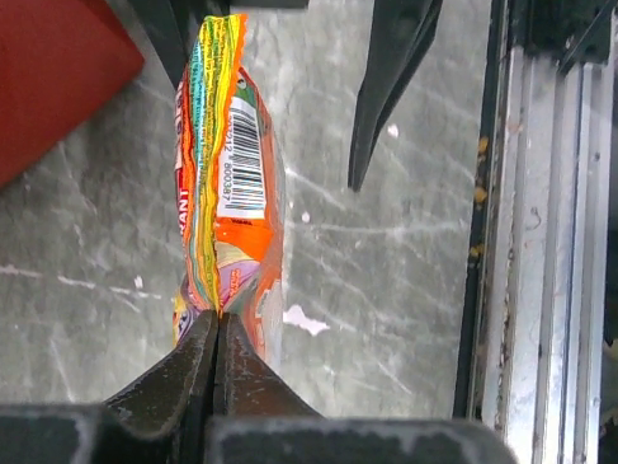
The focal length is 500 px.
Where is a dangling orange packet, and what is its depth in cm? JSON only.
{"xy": [231, 179], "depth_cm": 14.4}
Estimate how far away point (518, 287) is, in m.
0.391
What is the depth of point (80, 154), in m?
0.409
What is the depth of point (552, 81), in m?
0.424
